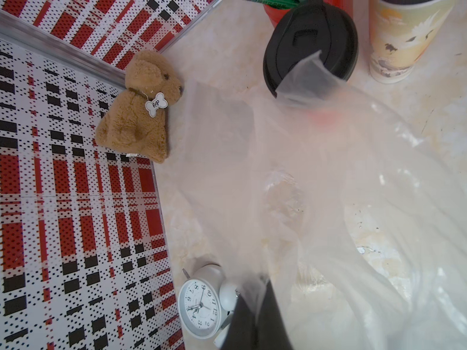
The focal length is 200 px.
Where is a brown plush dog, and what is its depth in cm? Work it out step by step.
Position in the image: (128, 130)
Endpoints: (128, 152), (157, 52)
Size in pixels = sqrt((157 - 128)^2 + (152 - 52)^2) = 104 px
True size: about 21.6 cm
Distance from the camera = focal length * true size / size in pixels = 200 * 21.6 / 104 = 41.5 cm
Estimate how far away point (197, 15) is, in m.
0.519
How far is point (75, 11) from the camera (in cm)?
42.5
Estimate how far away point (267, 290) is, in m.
0.082
